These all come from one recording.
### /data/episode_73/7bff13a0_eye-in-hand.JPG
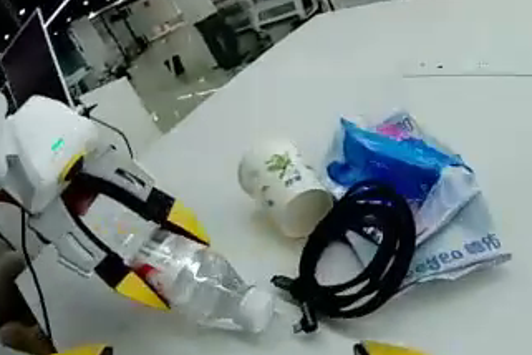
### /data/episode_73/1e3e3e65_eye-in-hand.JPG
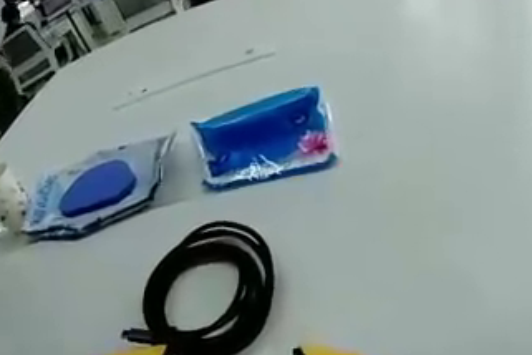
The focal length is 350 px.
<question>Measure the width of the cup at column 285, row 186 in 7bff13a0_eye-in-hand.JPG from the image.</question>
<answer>~2 inches</answer>
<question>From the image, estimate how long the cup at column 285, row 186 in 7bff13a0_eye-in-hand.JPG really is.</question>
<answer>~4 inches</answer>
